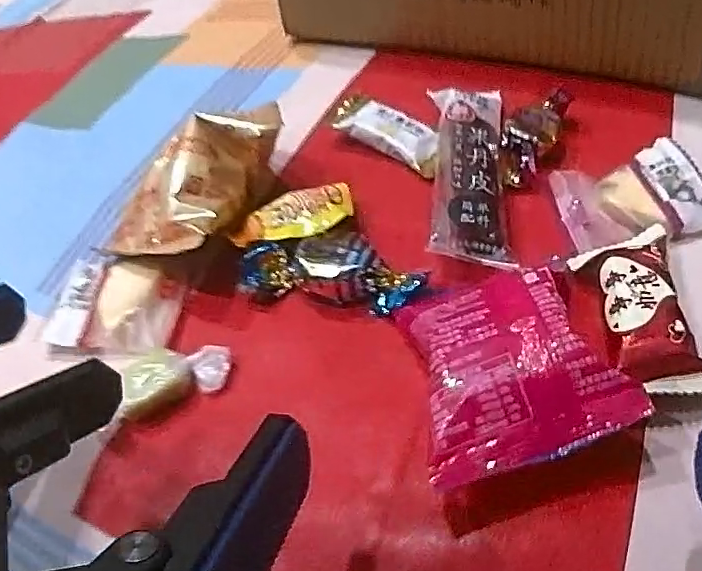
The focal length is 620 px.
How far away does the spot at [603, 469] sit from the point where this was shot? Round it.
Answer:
6 inches
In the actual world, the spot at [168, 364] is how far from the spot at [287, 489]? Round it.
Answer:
4 inches
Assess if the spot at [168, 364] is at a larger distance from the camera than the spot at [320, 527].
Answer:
Yes
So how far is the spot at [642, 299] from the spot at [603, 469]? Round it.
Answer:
2 inches
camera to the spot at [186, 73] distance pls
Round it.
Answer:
13 inches
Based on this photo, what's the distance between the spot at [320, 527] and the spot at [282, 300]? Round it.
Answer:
3 inches
